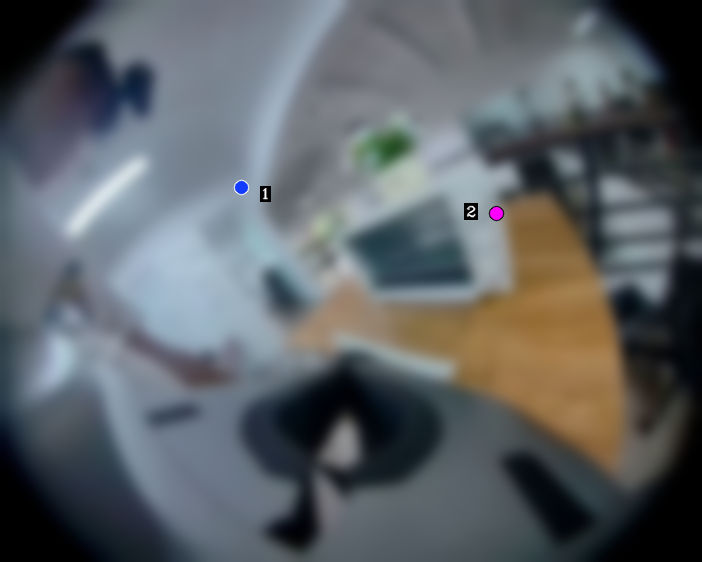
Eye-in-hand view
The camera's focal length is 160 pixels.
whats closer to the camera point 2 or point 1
Point 2
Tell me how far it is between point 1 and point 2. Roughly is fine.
336 centimeters
